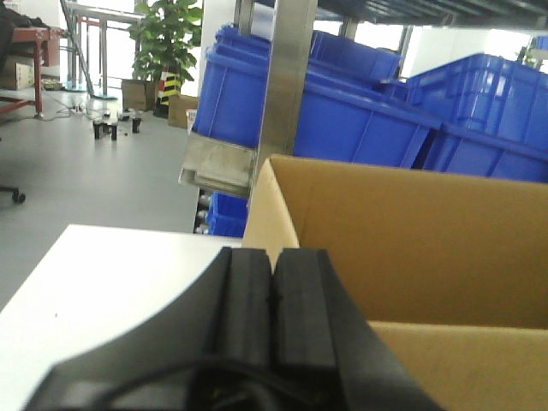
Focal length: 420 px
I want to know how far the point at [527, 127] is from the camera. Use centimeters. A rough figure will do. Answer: The point at [527, 127] sits about 85 centimeters away.
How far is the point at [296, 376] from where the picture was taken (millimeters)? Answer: I'd estimate 71 millimeters.
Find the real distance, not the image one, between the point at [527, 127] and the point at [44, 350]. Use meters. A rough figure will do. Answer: Just about 0.90 meters.
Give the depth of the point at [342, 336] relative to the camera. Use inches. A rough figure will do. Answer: 3 inches from the camera.
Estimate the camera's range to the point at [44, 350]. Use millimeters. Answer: Roughly 483 millimeters.
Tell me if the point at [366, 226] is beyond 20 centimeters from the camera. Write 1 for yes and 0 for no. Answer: 1
